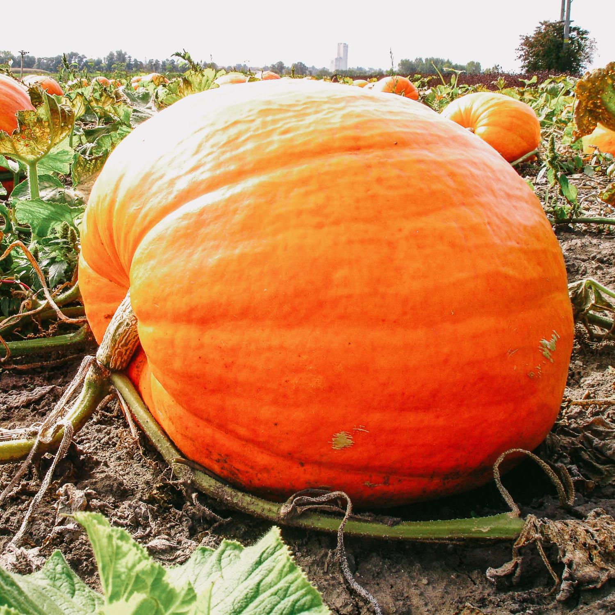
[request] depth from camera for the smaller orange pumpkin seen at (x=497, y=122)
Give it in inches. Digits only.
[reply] 127.5
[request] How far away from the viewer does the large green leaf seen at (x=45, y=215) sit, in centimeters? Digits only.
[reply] 176.0
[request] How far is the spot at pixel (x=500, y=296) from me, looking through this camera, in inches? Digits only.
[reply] 51.6
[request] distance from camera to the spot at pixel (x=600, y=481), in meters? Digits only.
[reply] 1.410
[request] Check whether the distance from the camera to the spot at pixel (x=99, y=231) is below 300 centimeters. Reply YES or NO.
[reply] YES
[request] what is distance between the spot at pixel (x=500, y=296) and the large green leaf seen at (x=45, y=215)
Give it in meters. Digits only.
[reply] 0.932
